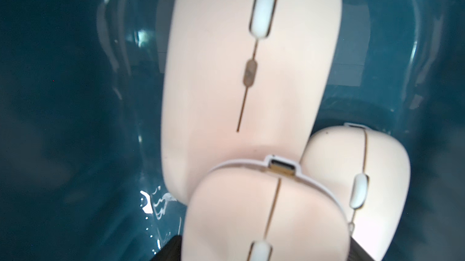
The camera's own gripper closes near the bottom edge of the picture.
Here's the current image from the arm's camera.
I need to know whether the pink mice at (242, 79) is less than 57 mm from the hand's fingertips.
No.
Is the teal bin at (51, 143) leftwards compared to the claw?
Yes.
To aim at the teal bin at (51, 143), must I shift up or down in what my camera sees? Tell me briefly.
Up, toward the teal bin at (51, 143).
